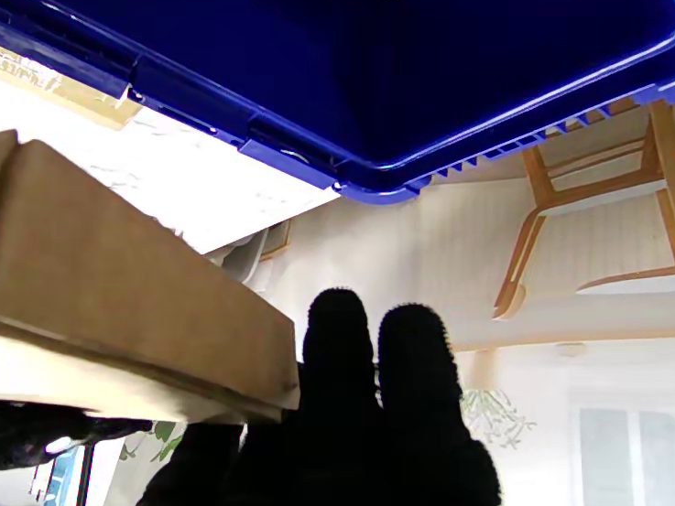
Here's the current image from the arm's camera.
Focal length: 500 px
Work out whether point (432, 13) or point (564, 137) is the more distant one.
Answer:
point (564, 137)
Work out whether point (307, 142) or point (386, 35) is the more distant one.
Answer:
point (386, 35)
Work out whether point (596, 11) or point (646, 393) is the more distant one.
Answer:
point (646, 393)
